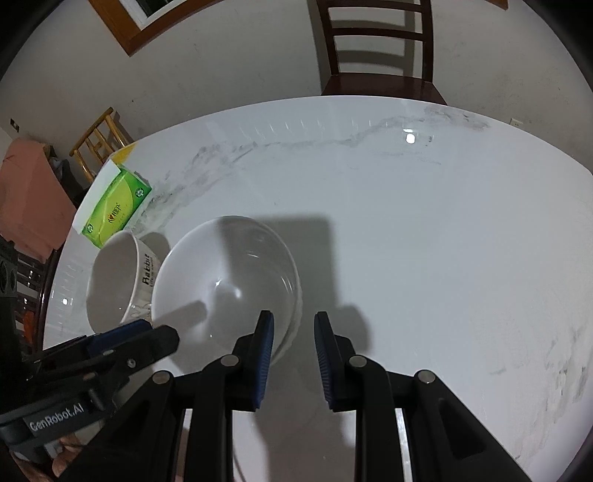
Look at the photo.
In the depth comparison of the ribbed bowl at (x=226, y=282) and the point at (x=266, y=204), the closer one is the ribbed bowl at (x=226, y=282).
The estimated distance from the point at (x=204, y=156) to the ribbed bowl at (x=226, y=282) is 0.218 m.
Given the point at (x=374, y=111) and the point at (x=118, y=322), the farther one from the lens is the point at (x=374, y=111).
As far as I can tell, the point at (x=355, y=219) is 0.199 m from the camera.
The vector from the point at (x=355, y=219) to the point at (x=374, y=111) has a length of 0.181 m.
